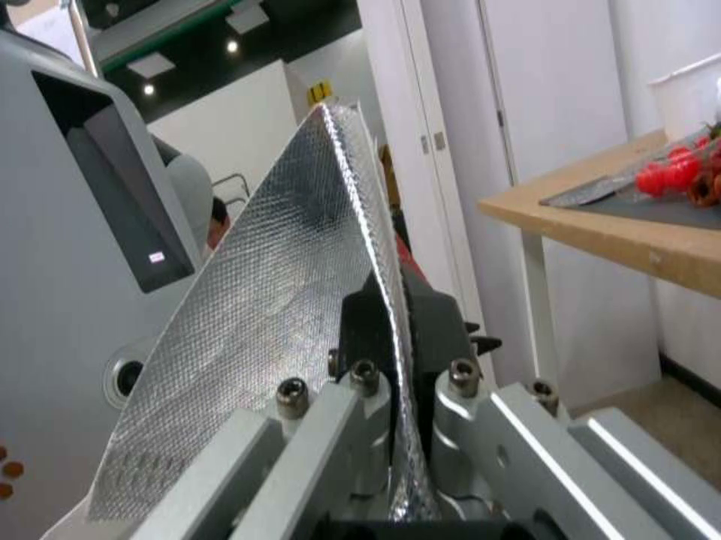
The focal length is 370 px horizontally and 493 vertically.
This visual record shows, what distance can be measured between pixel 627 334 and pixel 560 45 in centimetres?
83.0

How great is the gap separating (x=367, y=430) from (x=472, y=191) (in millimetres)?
1288

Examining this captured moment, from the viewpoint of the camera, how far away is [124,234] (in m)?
0.287

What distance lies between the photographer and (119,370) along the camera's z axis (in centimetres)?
25.6

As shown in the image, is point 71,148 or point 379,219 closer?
point 379,219

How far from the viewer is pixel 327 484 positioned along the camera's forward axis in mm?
69

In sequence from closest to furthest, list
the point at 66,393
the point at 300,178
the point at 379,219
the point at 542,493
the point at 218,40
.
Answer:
1. the point at 542,493
2. the point at 379,219
3. the point at 300,178
4. the point at 66,393
5. the point at 218,40

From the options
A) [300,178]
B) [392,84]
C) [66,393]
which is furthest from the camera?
[392,84]

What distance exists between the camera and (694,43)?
955 mm

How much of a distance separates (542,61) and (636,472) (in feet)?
4.514

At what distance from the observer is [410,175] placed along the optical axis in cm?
122.6

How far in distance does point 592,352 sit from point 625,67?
0.767 meters

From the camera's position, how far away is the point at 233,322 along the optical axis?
0.159 meters

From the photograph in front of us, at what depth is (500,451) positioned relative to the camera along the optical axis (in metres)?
0.080

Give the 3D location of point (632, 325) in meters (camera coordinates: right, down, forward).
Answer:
(1.011, 0.145, 1.350)

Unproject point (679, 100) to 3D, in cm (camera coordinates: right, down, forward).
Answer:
(50.1, -20.7, 56.7)

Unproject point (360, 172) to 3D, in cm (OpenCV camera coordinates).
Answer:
(0.0, -2.6, 12.2)

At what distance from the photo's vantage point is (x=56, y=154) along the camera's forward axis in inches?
10.10

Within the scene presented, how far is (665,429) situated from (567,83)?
0.897m

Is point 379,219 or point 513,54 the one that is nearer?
point 379,219

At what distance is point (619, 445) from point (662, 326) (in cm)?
165.4

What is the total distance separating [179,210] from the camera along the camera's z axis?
33.8 centimetres

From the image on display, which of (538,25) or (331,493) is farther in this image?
(538,25)
